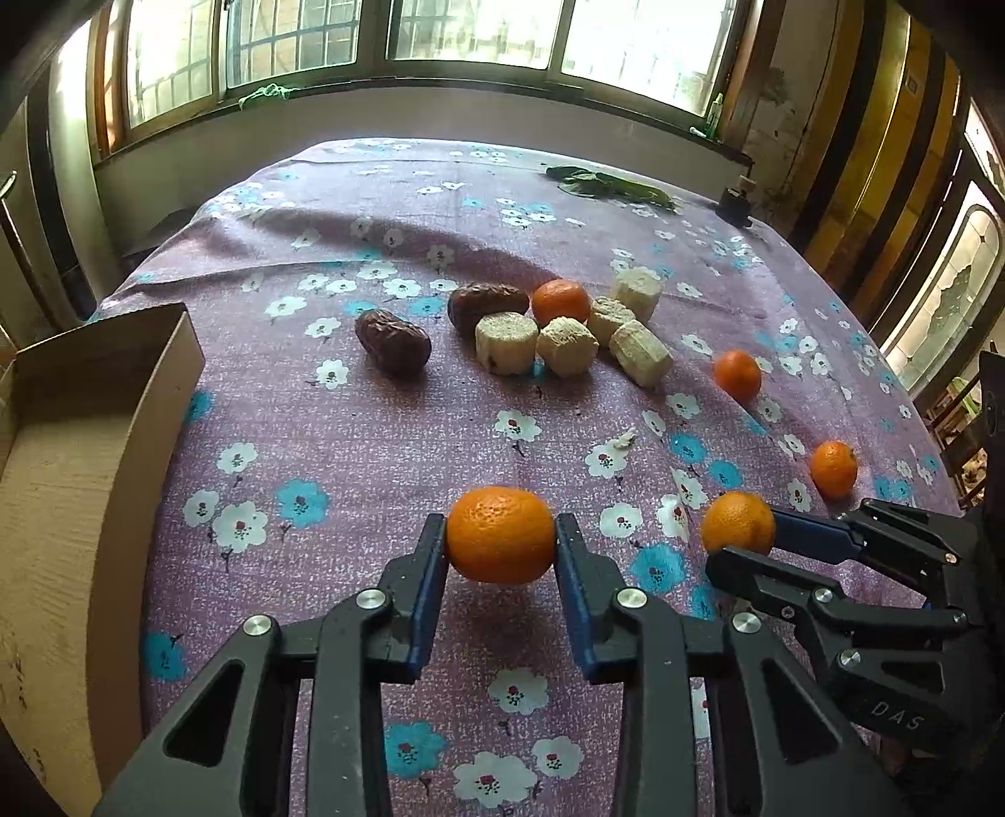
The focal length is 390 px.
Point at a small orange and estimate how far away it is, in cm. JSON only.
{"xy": [500, 531], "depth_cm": 10.4}
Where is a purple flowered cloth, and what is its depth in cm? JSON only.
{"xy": [312, 466], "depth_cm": 15.3}
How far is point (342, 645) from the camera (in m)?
0.063
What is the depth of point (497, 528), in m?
0.105
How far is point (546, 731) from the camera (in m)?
0.100
